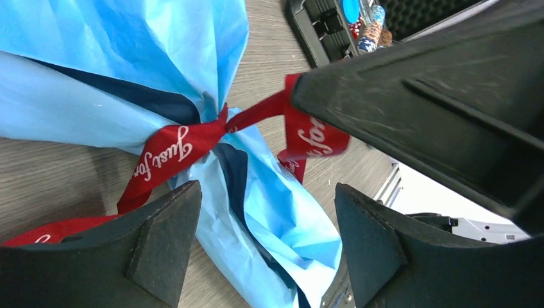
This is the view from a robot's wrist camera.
Prompt: If this image were rotated 180 degrees, which side of the gripper would the red ribbon at pixel 180,144 be on, left or right?
Response: right

Prompt: Because of the red ribbon at pixel 180,144, which side of the frame is the safe lane, left or right?
Response: right

